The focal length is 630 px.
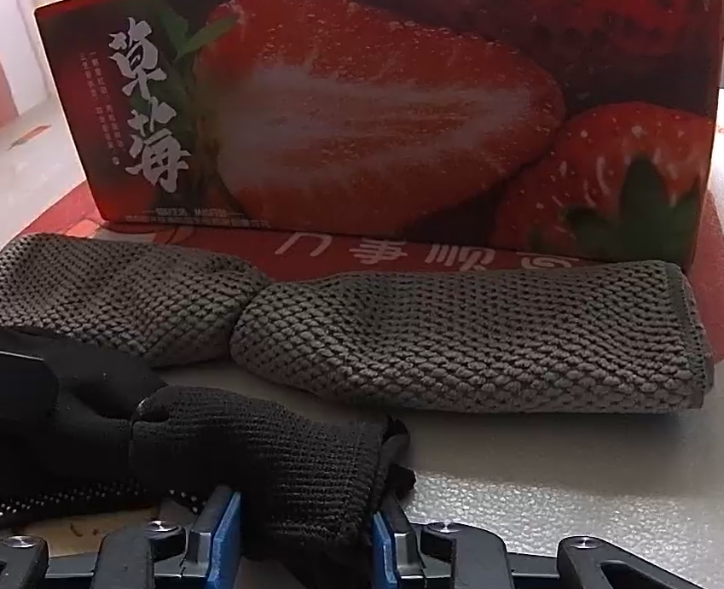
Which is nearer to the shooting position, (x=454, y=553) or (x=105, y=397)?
(x=454, y=553)

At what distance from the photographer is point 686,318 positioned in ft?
0.576

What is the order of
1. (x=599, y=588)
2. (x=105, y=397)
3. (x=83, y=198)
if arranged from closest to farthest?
(x=599, y=588) < (x=105, y=397) < (x=83, y=198)

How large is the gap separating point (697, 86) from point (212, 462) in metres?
0.201

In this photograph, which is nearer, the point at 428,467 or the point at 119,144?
the point at 428,467

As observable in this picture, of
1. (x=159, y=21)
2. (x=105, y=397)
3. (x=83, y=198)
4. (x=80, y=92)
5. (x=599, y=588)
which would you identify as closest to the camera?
(x=599, y=588)

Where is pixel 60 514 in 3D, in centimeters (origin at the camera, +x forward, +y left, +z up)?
(15.5, 8.3, -6.0)

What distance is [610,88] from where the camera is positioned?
211 mm

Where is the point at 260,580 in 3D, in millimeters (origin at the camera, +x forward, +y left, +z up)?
(150, 25, -73)

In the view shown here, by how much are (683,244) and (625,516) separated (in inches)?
5.01

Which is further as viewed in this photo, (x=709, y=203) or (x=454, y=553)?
(x=709, y=203)

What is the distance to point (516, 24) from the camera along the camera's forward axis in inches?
8.22

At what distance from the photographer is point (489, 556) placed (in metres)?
0.087

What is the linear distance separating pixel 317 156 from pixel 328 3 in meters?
0.068

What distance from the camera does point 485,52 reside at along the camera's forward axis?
219mm

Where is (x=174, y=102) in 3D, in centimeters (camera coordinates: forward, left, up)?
(27.5, 8.4, 8.9)

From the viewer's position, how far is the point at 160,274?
9.15 inches

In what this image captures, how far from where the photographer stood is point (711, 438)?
6.81 inches

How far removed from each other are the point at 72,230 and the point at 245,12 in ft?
0.581

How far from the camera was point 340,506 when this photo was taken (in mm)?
121

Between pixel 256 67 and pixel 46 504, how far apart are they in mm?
186

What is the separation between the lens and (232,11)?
0.786ft

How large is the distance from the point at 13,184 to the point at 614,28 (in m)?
0.417
